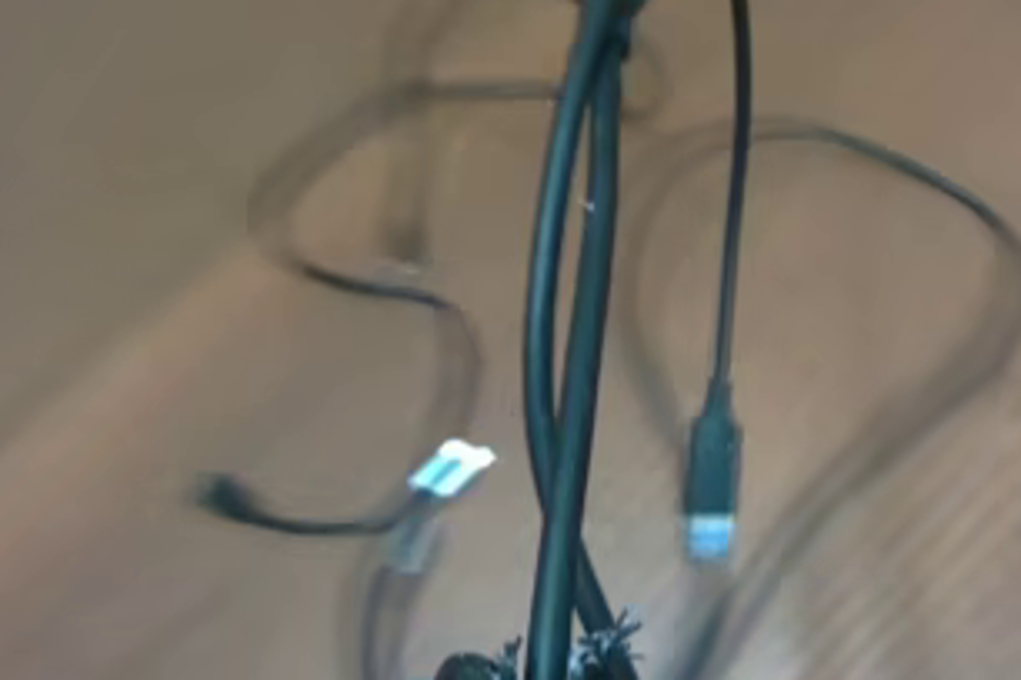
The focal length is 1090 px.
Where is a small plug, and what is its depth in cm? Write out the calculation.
Location: (712, 445)
Endpoints: (712, 385), (712, 561)
Apparent size = 561 - 385 = 176 px
True size: about 8.0 cm
Depth = focal length * true size / apparent size = 1090 * 8.0 / 176 = 49.5 cm
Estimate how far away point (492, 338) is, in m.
0.529
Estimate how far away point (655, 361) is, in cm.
50.2
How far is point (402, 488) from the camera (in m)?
0.499
